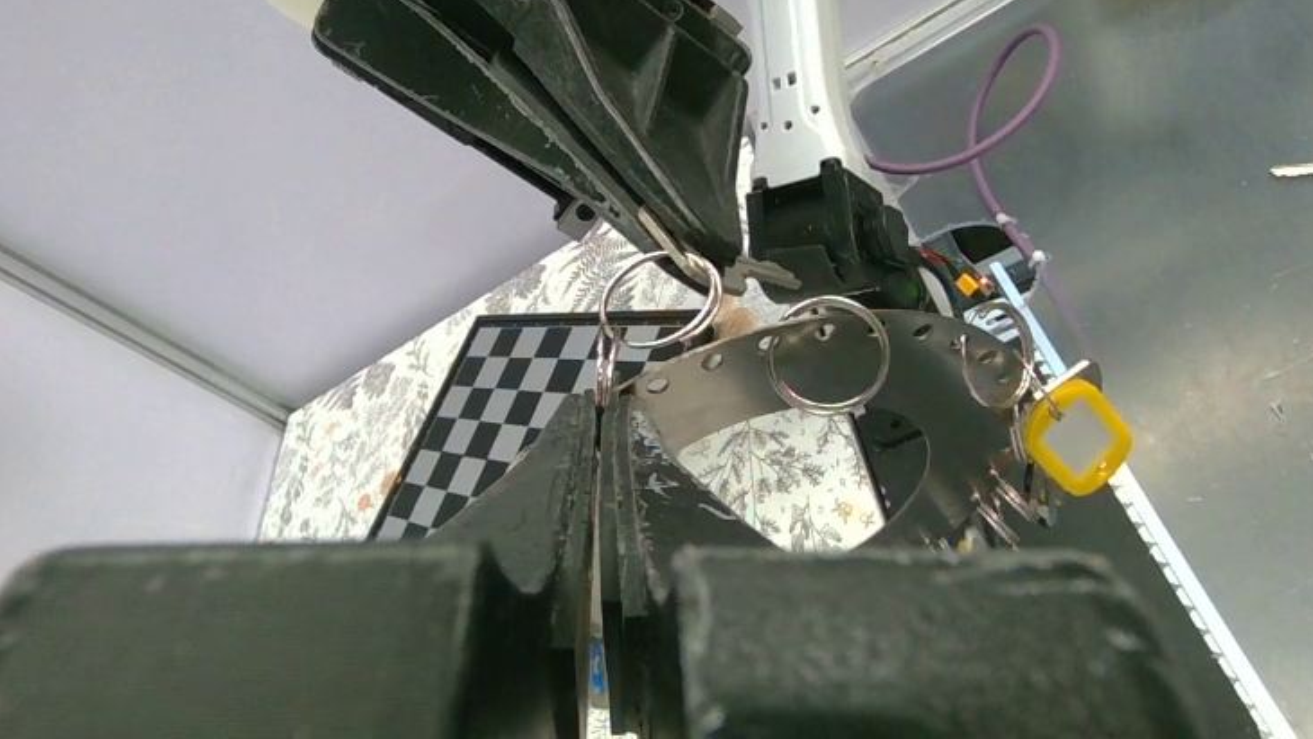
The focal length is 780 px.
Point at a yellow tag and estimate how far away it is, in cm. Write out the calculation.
Location: (1090, 443)
Edges: (1044, 470), (1108, 405)
Apparent size = sqrt((1108 - 1044)^2 + (470 - 405)^2) = 91 px
Actual size ≈ 1.8 cm
Depth = focal length * actual size / apparent size = 780 * 1.8 / 91 = 15.4 cm
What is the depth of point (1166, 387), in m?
0.426
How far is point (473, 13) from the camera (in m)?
0.186
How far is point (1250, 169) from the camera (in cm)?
46.5
